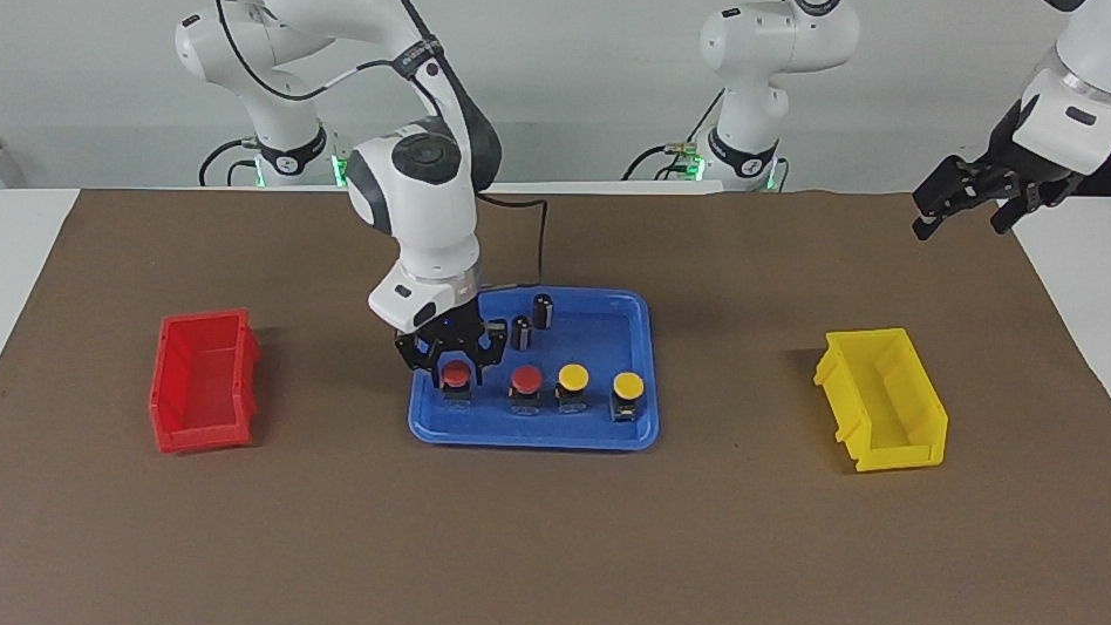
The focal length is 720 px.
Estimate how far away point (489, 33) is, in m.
1.69
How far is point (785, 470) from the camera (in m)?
0.95
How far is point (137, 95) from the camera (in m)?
1.78
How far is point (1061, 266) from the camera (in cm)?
117.3
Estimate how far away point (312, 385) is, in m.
1.01
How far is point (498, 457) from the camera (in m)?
0.95
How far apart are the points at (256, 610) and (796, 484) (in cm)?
68.6
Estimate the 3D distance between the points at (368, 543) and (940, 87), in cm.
183.0
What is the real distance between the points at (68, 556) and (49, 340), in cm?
34.2
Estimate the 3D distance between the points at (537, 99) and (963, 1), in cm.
101.3
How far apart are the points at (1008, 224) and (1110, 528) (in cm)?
46.8
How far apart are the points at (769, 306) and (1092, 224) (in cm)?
63.9
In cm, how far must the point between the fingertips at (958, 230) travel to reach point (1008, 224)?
4.7
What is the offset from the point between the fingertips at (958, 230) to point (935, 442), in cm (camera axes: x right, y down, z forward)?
7.5, 25.1, 16.8
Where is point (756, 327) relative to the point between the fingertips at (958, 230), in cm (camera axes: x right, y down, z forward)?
-10.7, 10.2, 31.9
